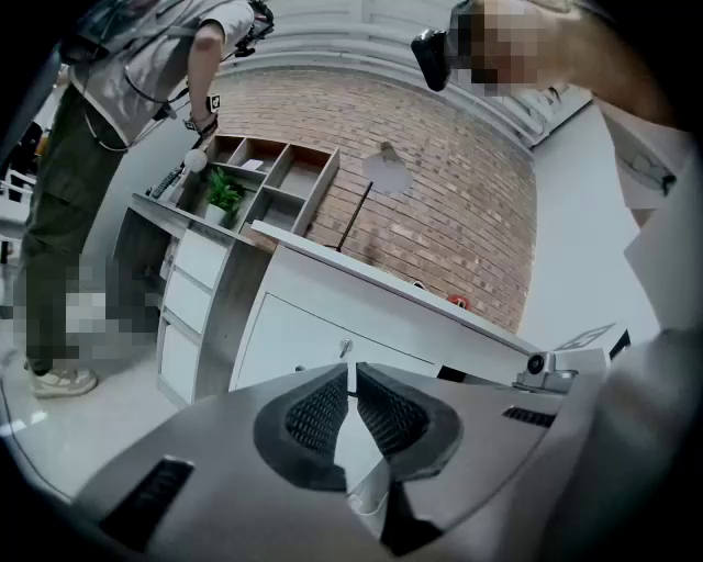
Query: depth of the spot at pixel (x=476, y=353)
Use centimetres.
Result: roughly 25.1 centimetres
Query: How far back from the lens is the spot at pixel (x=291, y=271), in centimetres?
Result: roughly 24.8 centimetres
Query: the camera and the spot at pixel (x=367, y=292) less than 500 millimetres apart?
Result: yes
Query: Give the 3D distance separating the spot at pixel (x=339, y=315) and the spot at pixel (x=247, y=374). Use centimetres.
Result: roughly 20.0 centimetres
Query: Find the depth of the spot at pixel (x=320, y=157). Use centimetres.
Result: roughly 72.7 centimetres
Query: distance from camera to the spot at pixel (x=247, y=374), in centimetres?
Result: roughly 24.4 centimetres
